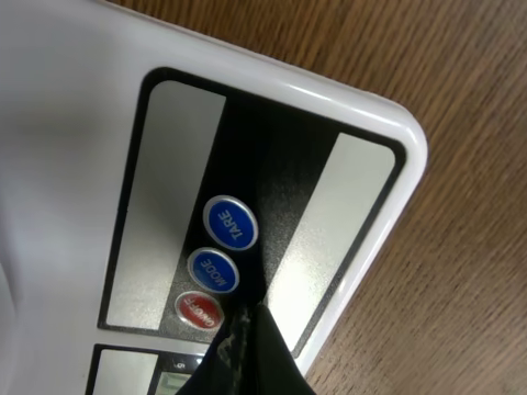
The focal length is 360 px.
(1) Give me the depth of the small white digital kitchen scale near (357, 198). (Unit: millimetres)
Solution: 80 mm
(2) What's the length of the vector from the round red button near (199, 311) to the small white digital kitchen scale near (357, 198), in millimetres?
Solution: 49 mm
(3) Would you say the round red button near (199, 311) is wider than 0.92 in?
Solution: no
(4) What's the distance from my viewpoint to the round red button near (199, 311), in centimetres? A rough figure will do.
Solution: 9 cm
